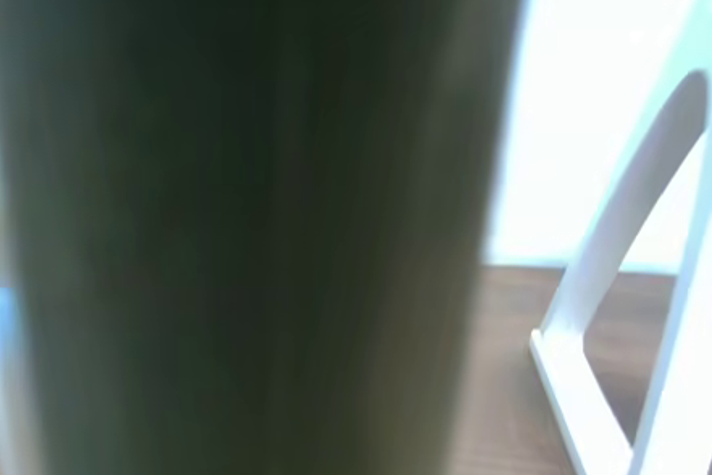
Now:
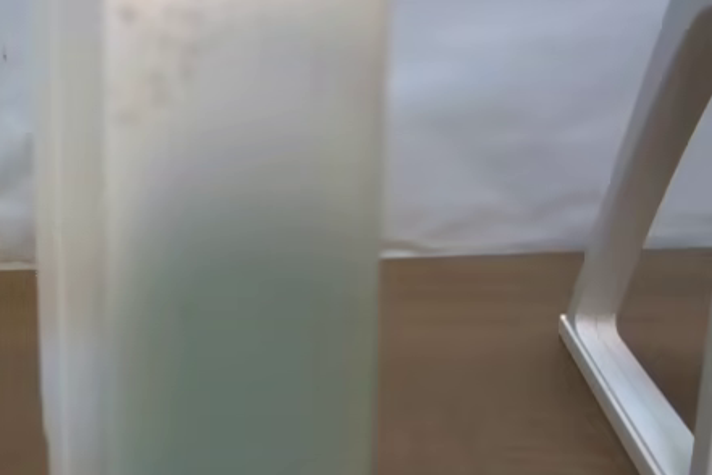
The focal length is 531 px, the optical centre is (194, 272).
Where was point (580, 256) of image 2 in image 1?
[559, 271]
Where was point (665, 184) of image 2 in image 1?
[639, 224]
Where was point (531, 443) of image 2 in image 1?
[488, 448]
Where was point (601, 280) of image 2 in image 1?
[571, 303]
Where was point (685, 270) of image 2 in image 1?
[653, 296]
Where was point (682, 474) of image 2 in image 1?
out of view
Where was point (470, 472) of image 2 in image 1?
[429, 470]
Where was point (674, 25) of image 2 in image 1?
[663, 79]
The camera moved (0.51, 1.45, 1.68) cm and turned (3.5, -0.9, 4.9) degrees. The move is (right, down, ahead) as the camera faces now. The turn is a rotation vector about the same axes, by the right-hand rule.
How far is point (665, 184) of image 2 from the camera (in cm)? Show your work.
In image 1: (639, 224)
Lens distortion: small
Corrected for the turn = (639, 224) rotated by (-3.5, 0.9, -4.9) degrees = (646, 218)
Parallax in y = 218 - 184 = 34 px
Pixels from centre = 218 - 272 = -54 px
Depth = (focal length × move down - pixels from centre × move ahead) / parallax = (531 × 1.45 - (-54) × 1.68) / 34 = (769.95 - (-90.72)) / 34 = 860.67 / 34 = 25.3 cm
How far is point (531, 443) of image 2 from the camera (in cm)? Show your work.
In image 1: (488, 448)
Lens distortion: small
Corrected for the turn = (488, 448) rotated by (-3.5, 0.9, -4.9) degrees = (521, 459)
Parallax in y = 459 - 443 = 16 px
Pixels from centre = 459 - 272 = 187 px
Depth = (focal length × move down - pixels from centre × move ahead) / parallax = (531 × 1.45 - 187 × 1.68) / 16 = (769.95 - 314.16) / 16 = 455.79 / 16 = 28.5 cm
